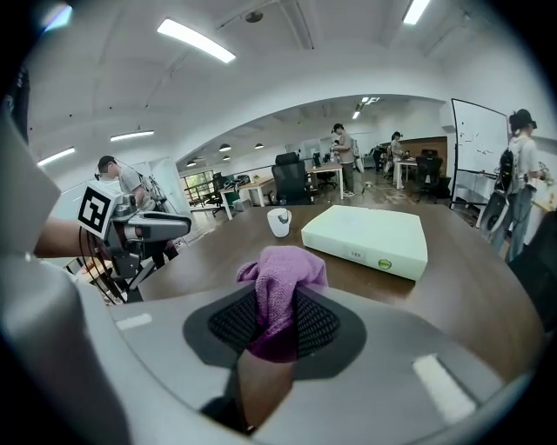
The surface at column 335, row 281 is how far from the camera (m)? 0.271 m
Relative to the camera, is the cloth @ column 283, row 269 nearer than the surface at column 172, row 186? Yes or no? Yes
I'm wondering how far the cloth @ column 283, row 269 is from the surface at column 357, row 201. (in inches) 119.6 in
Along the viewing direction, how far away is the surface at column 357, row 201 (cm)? 259.0 cm
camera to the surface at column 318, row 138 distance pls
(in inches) 178.5 in
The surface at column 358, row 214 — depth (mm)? 411 mm
